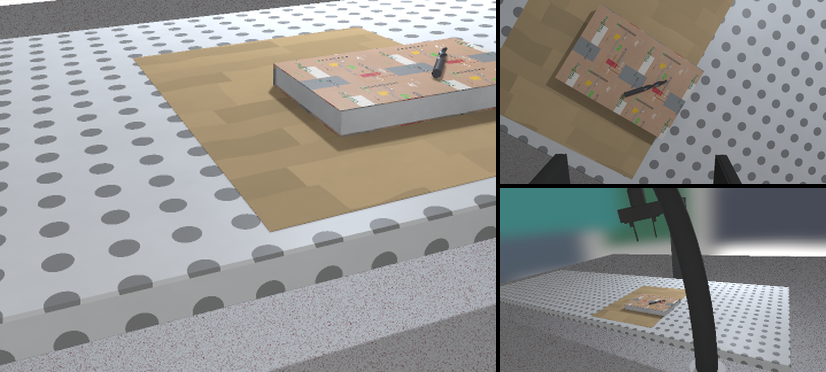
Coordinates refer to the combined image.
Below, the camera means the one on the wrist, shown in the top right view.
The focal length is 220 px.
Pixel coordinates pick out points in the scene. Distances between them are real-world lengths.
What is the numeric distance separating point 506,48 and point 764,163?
52.6 cm

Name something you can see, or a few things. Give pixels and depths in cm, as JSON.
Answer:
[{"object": "book", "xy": [627, 67], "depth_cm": 37.3}]

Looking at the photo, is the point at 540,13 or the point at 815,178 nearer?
the point at 540,13

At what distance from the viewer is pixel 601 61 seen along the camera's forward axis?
367 mm

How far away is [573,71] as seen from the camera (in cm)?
36.2

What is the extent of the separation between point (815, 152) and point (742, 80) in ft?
0.745

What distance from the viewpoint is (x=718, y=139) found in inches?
16.86

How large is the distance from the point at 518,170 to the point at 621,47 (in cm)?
94.7

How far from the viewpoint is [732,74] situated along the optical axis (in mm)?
422

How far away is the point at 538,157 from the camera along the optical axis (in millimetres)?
990

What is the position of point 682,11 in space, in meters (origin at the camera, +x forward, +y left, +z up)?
(0.400, -0.035, 0.148)

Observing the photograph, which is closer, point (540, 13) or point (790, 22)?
point (540, 13)

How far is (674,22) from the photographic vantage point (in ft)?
1.313

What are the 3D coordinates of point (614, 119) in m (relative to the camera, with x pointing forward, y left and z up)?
(0.399, 0.088, -0.050)

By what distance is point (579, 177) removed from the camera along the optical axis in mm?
1019

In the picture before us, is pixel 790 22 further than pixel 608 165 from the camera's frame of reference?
Yes

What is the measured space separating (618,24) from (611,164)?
0.252m

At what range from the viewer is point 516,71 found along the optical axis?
1.221 feet
